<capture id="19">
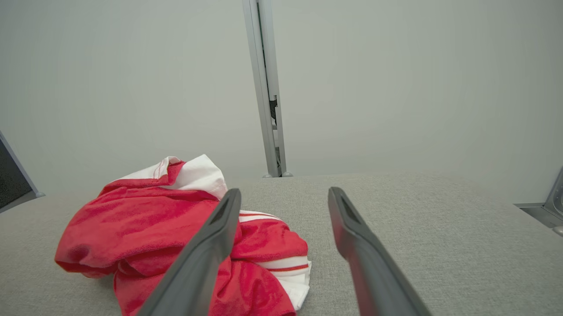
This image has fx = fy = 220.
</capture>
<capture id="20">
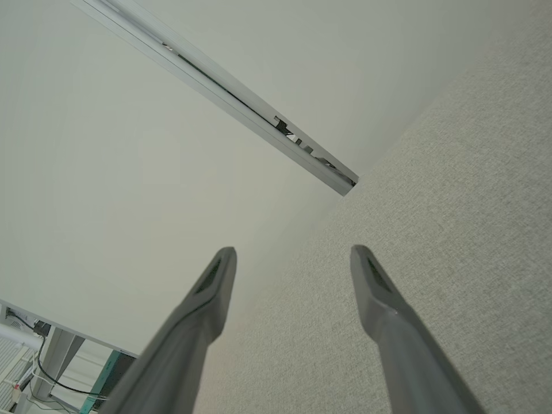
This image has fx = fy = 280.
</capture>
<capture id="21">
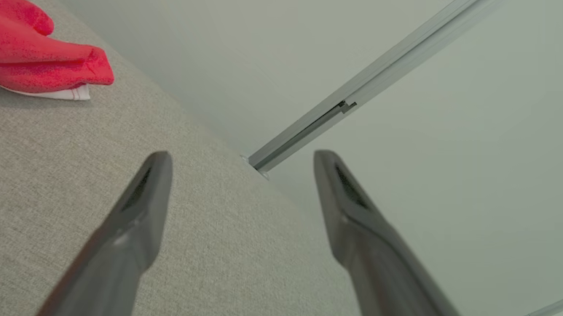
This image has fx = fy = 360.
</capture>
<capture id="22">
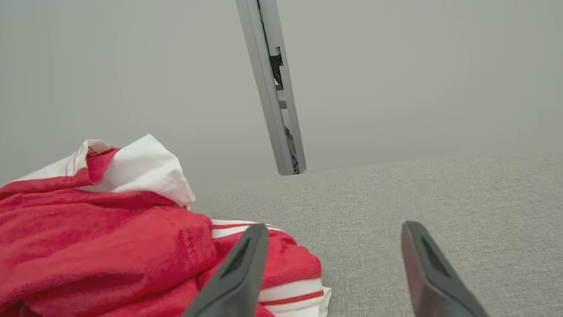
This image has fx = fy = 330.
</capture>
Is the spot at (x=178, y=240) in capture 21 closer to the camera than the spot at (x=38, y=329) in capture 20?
yep
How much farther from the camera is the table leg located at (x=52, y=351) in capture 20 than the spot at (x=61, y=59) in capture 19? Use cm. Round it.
52 centimetres
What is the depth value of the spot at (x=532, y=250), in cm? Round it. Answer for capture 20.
16 centimetres
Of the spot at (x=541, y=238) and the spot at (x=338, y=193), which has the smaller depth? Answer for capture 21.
the spot at (x=338, y=193)
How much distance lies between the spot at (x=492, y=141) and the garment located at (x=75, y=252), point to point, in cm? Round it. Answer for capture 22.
76 centimetres
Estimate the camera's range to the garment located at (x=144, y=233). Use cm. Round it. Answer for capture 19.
18 centimetres
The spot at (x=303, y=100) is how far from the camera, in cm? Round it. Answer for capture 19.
66 centimetres
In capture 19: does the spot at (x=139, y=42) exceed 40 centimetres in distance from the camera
yep
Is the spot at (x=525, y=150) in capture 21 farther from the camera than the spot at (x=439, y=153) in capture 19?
yep
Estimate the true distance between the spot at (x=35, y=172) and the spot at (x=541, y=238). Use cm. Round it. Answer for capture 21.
120 centimetres
